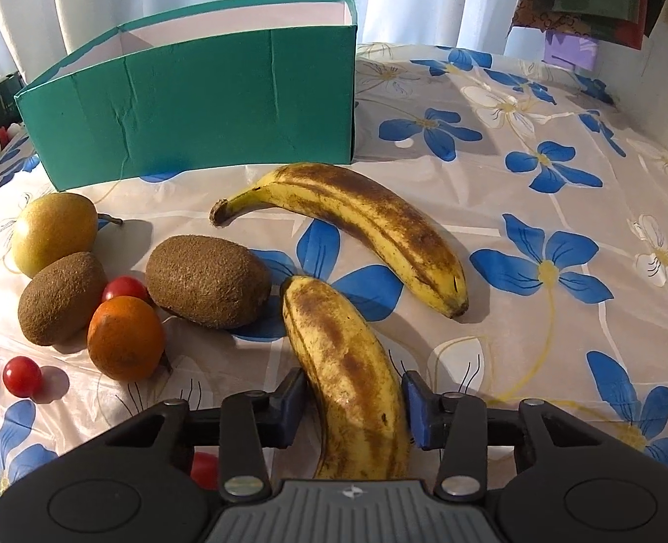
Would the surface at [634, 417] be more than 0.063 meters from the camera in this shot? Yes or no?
Yes.

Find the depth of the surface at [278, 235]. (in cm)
22.9 centimeters.

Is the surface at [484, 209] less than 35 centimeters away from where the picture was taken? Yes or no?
Yes.

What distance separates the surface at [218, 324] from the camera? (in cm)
17.0 centimeters.

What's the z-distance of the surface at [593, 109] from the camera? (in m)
0.400 meters.

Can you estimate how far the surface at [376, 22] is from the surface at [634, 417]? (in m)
0.596 meters.

